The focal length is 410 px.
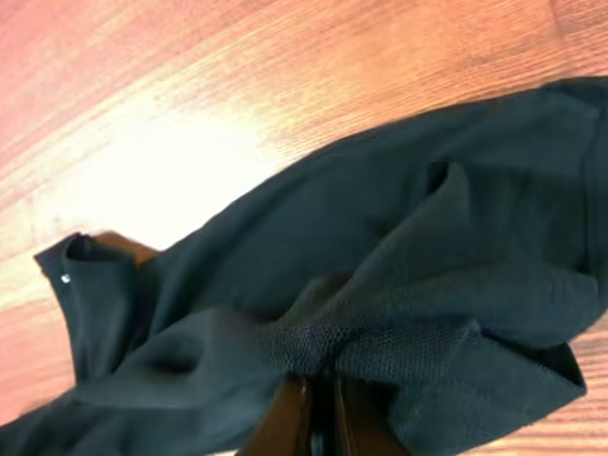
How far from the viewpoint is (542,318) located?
203 mm

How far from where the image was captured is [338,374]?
0.081m

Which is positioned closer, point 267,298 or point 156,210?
point 267,298

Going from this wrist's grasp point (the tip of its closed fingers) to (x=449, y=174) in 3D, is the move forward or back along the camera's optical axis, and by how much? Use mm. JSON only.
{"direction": "forward", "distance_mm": 144}

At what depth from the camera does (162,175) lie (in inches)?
13.99

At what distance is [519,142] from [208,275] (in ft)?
0.780

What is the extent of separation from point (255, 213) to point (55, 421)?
0.279m

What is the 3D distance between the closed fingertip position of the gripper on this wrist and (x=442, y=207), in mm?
163

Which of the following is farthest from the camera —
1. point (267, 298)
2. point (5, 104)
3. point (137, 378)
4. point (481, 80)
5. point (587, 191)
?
point (5, 104)

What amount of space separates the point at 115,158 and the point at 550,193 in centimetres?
34.8

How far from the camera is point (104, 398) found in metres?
0.359

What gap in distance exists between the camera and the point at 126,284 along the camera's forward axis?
1.125 feet

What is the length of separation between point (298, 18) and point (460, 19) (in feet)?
0.378

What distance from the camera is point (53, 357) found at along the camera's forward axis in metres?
0.420

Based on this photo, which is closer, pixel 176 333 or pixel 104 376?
pixel 176 333

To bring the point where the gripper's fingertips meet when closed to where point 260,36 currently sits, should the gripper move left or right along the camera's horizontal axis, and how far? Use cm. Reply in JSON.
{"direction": "left", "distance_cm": 3.9}

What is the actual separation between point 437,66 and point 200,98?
0.187m

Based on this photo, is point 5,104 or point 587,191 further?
point 5,104

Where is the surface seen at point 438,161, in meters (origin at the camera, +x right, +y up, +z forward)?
(0.082, 0.040, 0.245)

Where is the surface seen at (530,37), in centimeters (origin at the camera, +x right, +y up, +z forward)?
(13.3, 11.2, 23.1)

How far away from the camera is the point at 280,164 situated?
1.001 feet

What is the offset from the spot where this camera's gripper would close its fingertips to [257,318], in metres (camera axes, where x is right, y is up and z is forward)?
(-0.040, -0.032, 0.212)

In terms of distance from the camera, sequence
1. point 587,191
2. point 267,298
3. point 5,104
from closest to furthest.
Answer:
point 587,191 < point 267,298 < point 5,104

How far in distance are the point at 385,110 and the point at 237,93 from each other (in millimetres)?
120

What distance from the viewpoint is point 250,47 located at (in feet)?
1.036

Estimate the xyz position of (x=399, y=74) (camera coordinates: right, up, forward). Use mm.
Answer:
(63, 101, 265)

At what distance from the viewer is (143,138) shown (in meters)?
0.364
